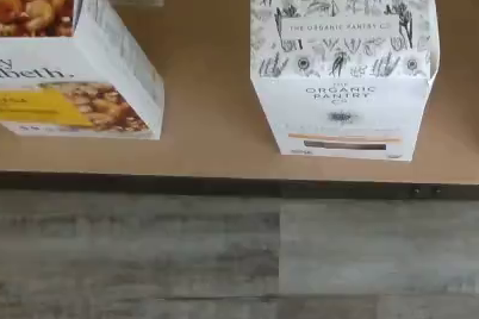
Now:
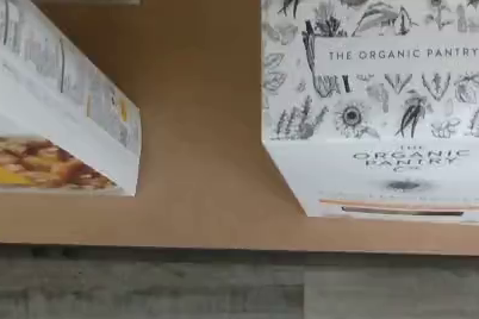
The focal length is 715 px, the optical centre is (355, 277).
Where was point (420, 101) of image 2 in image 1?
[343, 54]
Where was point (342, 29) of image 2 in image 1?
[298, 12]
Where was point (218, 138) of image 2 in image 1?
[218, 99]
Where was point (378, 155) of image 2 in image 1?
[321, 90]
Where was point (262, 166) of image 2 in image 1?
[249, 119]
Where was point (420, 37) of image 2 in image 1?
[342, 17]
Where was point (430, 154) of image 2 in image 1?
[352, 89]
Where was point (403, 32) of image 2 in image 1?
[333, 15]
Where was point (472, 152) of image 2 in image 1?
[376, 88]
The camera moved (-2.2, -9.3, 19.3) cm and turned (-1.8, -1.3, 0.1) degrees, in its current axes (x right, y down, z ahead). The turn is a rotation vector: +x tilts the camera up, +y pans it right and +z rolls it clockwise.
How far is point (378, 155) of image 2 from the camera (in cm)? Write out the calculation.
Match in image 1: (321, 90)
Lens distortion: small
Without the rotation = (321, 90) rotated by (1.8, 1.3, -0.1) degrees = (337, 66)
Disparity in y = 66 − 155 = -89 px
Pixels from centre = 66 − 277 = -211 px
Depth = (focal length × move down − pixels from centre × move ahead) / disparity = (715 × (-9.3) − (-211) × 19.3) / (-89) = (-6649.5 − (-4072.3)) / (-89) = -2577.2 / (-89) = 29.0 cm
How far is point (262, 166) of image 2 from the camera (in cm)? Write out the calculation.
Match in image 1: (249, 119)
Lens distortion: small
Without the rotation = (249, 119) rotated by (1.8, 1.3, -0.1) degrees = (265, 96)
Disparity in y = 96 − 166 = -70 px
Pixels from centre = 96 − 277 = -181 px
Depth = (focal length × move down − pixels from centre × move ahead) / disparity = (715 × (-9.3) − (-181) × 19.3) / (-70) = (-6649.5 − (-3493.3)) / (-70) = -3156.2 / (-70) = 45.1 cm
